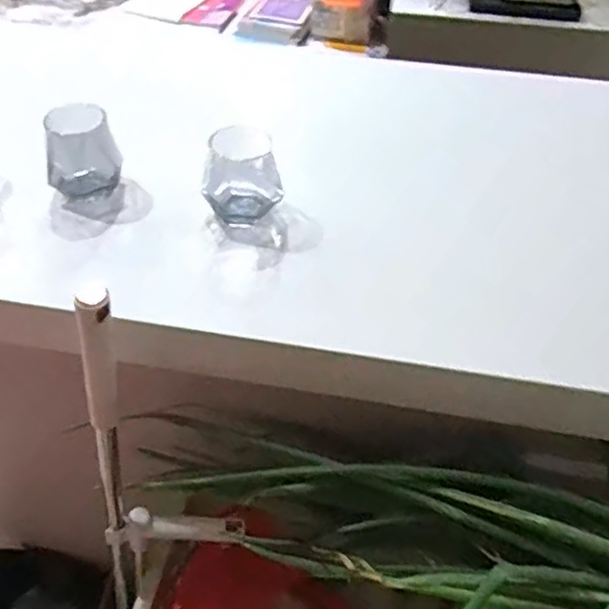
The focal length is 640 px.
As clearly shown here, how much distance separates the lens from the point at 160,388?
0.703 m

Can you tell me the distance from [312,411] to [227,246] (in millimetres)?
220

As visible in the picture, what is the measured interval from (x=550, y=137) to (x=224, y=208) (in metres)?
0.588

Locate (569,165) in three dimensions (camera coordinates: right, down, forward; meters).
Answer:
(0.405, -0.214, 1.001)

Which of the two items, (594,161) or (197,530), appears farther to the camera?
(594,161)

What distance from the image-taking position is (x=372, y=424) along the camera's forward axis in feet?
2.512

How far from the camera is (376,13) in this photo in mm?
1622

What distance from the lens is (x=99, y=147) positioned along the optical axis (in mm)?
716

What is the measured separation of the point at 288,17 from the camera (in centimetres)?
173.2

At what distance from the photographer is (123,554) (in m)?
0.794

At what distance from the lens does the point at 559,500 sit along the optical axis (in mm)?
632

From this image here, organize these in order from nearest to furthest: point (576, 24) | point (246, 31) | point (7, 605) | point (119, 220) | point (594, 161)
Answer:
point (119, 220), point (594, 161), point (7, 605), point (576, 24), point (246, 31)

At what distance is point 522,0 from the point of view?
1.483m

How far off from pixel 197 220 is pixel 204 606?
0.485 metres

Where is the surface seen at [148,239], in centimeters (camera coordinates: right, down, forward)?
(-17.3, -7.2, 70.0)

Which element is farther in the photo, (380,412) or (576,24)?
(576,24)

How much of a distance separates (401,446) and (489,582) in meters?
0.199

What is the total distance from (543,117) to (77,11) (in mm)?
1499

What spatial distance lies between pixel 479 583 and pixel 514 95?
0.756 meters

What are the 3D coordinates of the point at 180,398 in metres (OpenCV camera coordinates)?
(-0.140, 0.105, 0.720)

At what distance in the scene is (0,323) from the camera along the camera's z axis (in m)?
0.633

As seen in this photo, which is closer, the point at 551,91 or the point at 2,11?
the point at 551,91

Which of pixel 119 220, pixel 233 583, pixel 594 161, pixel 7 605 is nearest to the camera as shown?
pixel 119 220
